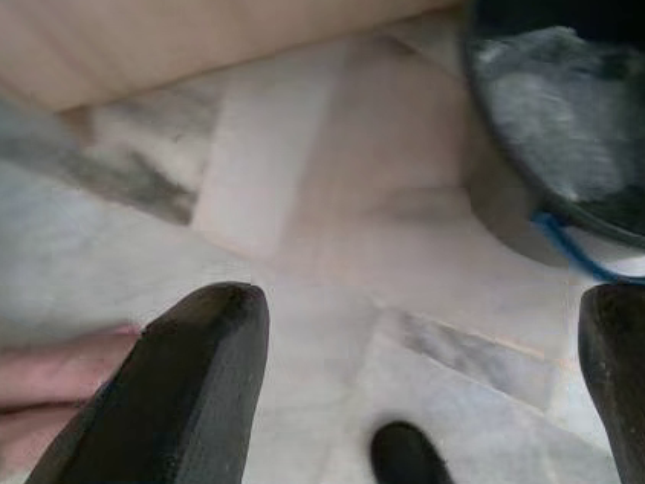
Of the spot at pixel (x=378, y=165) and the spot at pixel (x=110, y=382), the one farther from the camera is the spot at pixel (x=378, y=165).
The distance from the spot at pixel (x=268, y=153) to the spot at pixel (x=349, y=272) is 16 cm.
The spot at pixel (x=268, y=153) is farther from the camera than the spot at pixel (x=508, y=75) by 17 cm.
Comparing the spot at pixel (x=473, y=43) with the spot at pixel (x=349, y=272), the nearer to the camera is the spot at pixel (x=473, y=43).
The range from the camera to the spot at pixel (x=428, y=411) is 62 cm.
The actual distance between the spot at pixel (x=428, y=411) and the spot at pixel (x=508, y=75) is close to 34 cm.
